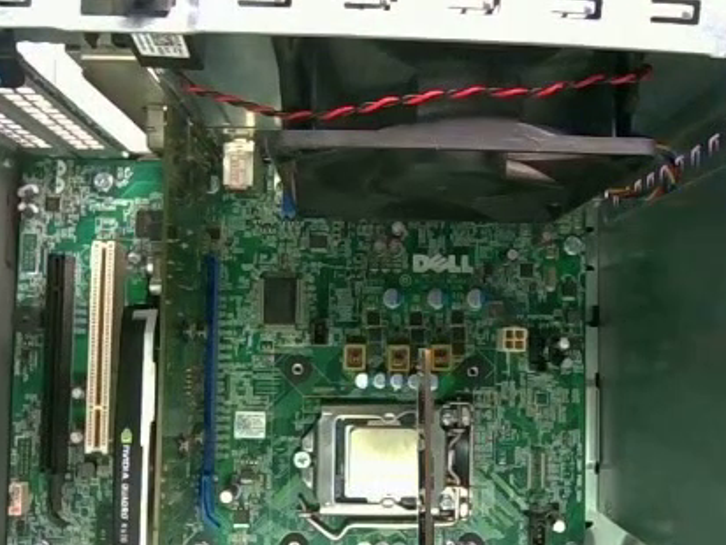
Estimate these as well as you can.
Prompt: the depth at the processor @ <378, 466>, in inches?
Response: The processor @ <378, 466> has a depth from the camera of 11in.

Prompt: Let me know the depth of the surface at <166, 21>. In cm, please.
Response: The distance from the camera to the surface at <166, 21> is 15cm.

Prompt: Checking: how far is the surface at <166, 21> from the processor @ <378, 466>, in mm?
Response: distance from the surface at <166, 21> to the processor @ <378, 466> is roughly 198mm

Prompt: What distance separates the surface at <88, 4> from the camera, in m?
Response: The surface at <88, 4> sits 0.15m from the camera.

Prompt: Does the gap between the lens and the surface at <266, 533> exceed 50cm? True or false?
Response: False.

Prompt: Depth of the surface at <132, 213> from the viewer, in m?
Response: The surface at <132, 213> is at a depth of 0.30m.

